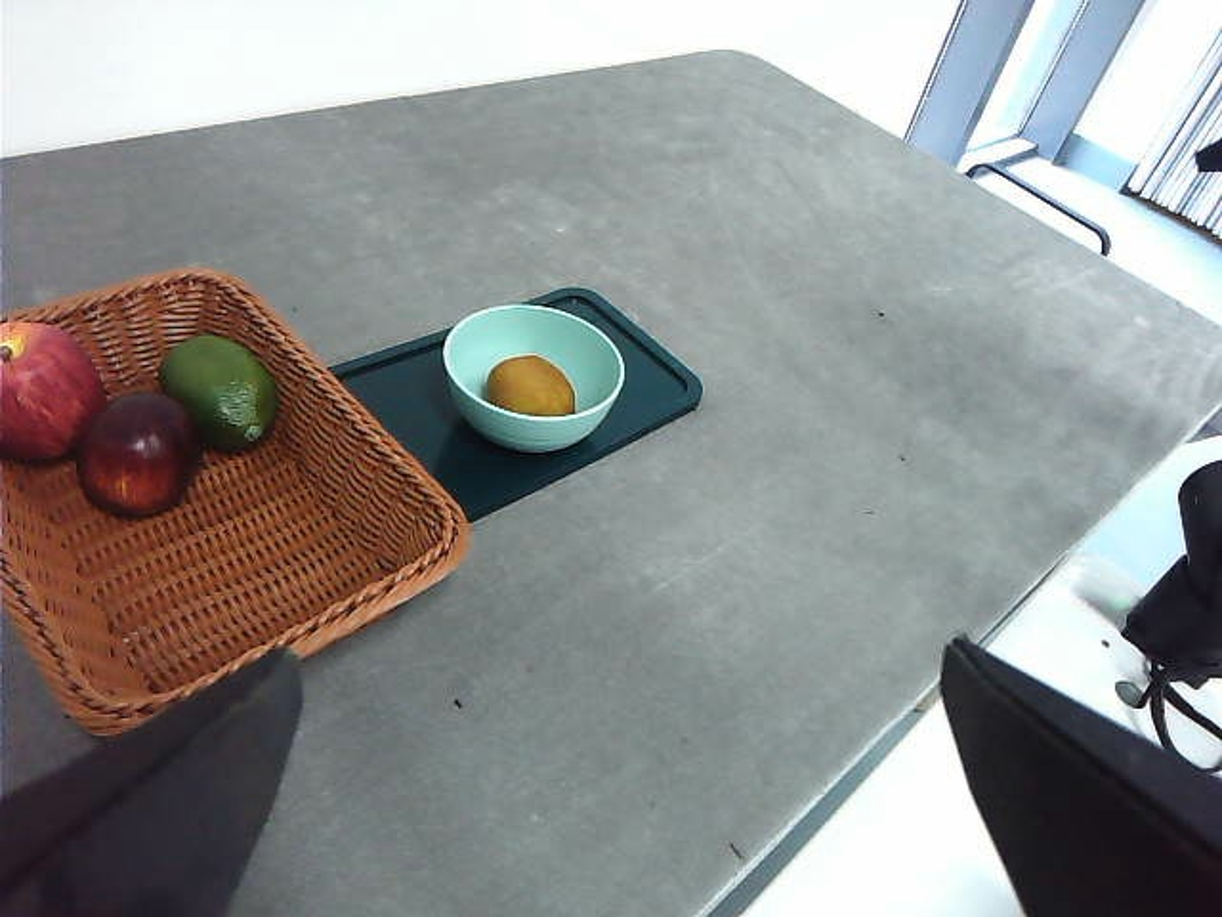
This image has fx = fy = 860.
width of the green fruit at (214, 377) (millimetres) = 47
length estimate for the green fruit at (214, 377) (millimetres) = 72
